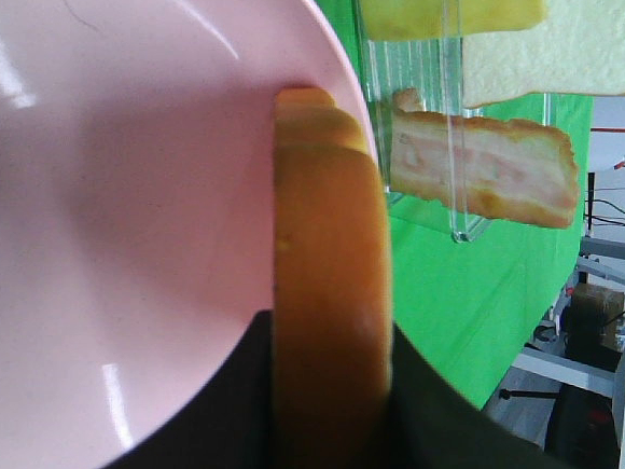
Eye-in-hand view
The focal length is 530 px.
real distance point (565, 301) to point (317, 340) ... 341 cm.
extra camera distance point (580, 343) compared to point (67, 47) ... 262 cm.
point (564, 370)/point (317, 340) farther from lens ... Point (564, 370).
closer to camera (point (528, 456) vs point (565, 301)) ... Point (528, 456).
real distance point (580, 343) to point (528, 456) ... 304 cm.
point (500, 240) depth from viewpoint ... 42 cm.
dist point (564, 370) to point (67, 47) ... 184 cm.
